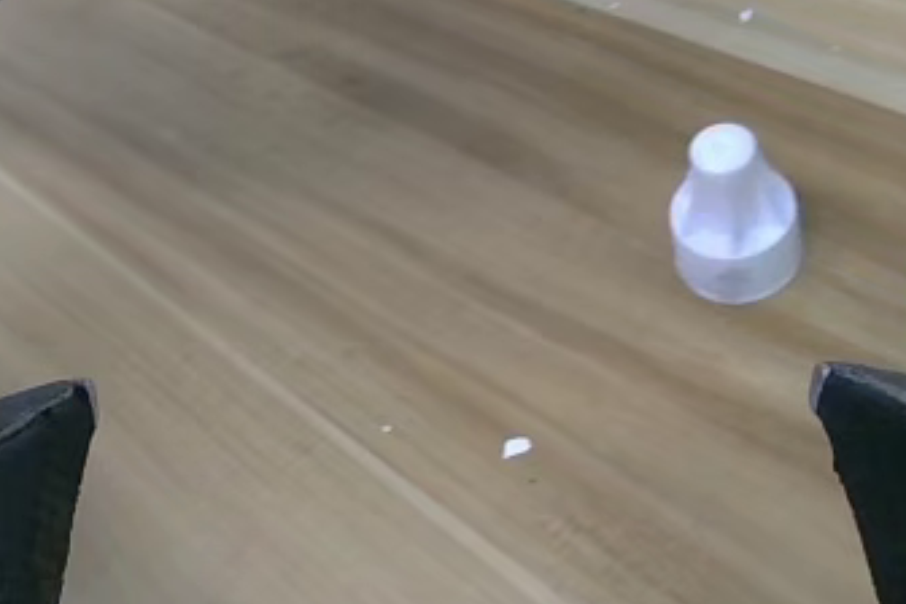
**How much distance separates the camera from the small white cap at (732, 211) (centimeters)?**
21.9cm.

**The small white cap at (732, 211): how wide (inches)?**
1.0in.

